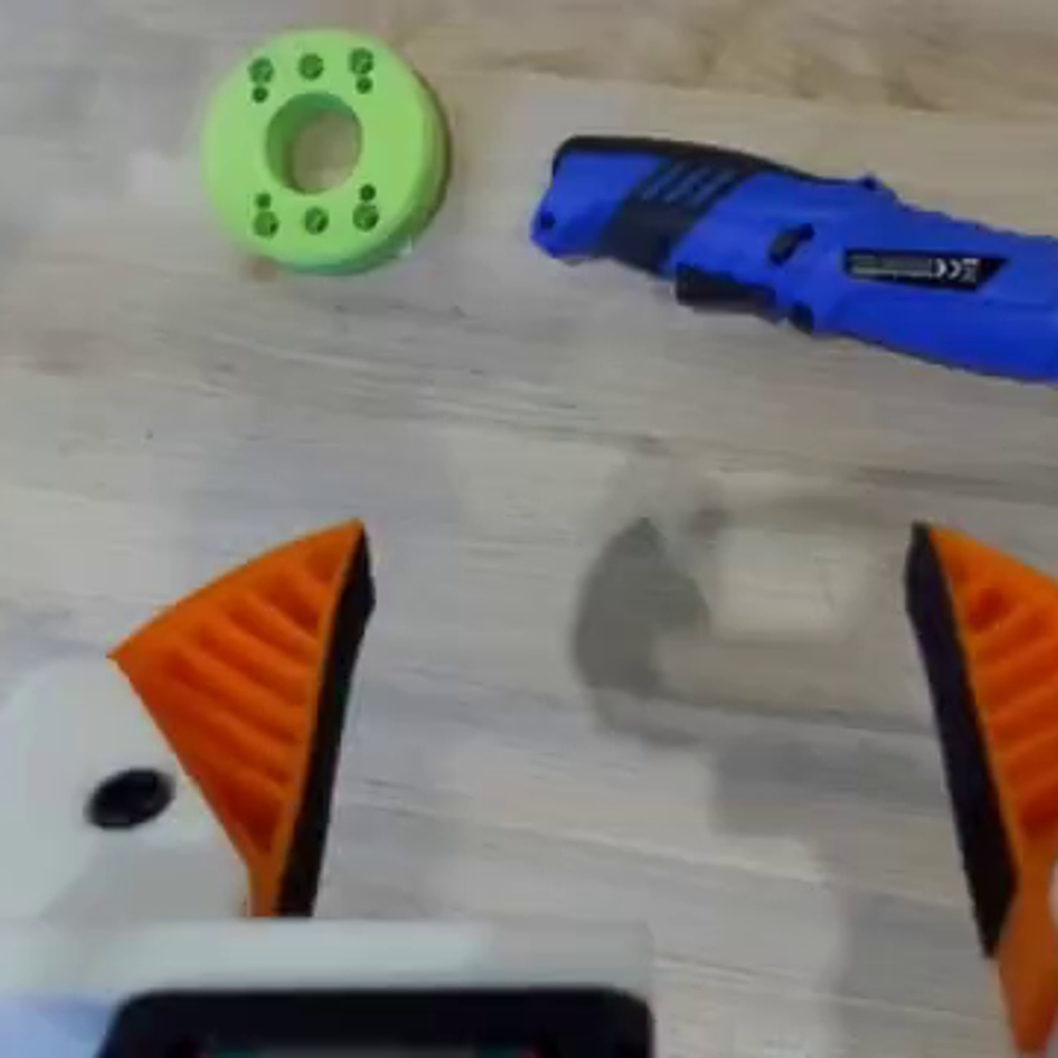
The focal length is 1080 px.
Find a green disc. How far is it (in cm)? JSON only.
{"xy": [318, 72], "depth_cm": 39.9}
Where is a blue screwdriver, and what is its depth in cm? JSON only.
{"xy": [783, 245], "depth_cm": 35.4}
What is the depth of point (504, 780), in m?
0.402
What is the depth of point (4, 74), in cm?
42.8
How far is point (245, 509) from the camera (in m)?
0.415
